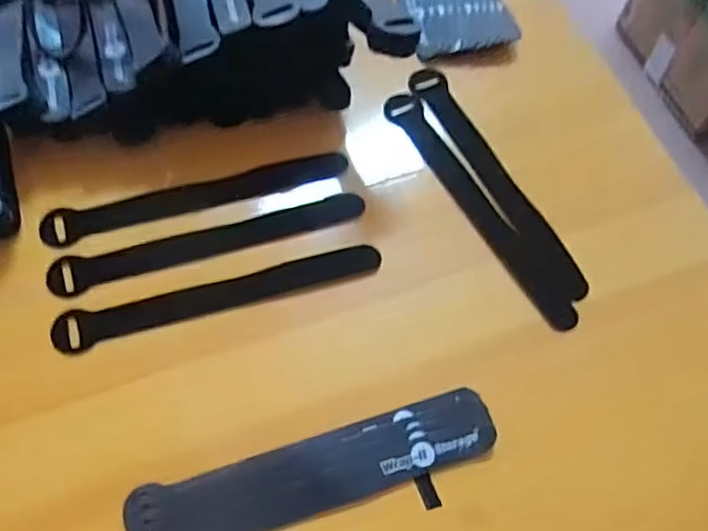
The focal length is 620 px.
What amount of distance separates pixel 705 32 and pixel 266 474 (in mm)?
1091

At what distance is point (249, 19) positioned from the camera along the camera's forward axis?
1.225 ft

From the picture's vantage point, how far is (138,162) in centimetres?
41.3

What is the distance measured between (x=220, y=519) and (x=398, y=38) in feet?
0.919

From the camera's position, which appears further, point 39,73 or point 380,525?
point 39,73

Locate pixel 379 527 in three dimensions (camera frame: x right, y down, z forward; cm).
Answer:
(1.3, 13.9, 31.2)

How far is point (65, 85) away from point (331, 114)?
0.170 m

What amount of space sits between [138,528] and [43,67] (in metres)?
0.290

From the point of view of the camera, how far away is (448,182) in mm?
421

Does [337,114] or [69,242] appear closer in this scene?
[69,242]

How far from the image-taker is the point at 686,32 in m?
1.124

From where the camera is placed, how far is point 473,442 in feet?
1.089

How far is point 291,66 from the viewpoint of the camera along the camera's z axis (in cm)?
42.4

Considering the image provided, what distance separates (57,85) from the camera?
39.2cm

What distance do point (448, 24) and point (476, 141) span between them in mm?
106

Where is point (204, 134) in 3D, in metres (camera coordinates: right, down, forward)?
(-0.104, -0.087, 0.427)

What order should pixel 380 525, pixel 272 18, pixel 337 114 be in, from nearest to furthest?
pixel 380 525 → pixel 272 18 → pixel 337 114

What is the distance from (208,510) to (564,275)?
0.254 metres

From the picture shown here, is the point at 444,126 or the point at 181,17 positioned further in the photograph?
the point at 444,126

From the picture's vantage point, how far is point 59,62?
399 millimetres

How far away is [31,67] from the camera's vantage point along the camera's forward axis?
0.394 metres

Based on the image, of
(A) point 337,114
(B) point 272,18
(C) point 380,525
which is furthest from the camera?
(A) point 337,114

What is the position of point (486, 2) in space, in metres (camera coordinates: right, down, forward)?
(0.098, -0.195, 0.503)
